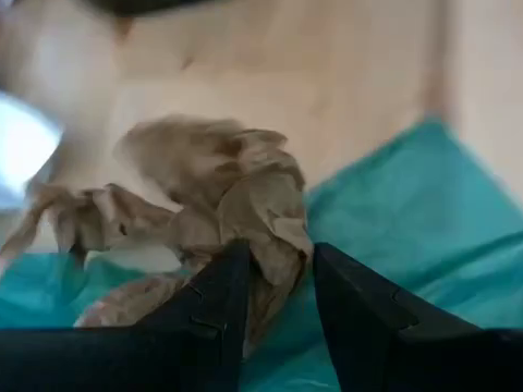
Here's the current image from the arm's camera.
Operator: To set a cup down right next to the teal bag near x=424, y=229, which side of the image should it go on, right or left? Return JSON.
Robot: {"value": "right"}
Operator: Which side edge of the frame is the teal bag near x=424, y=229 farthest from: left or right? Return JSON.
Robot: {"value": "left"}
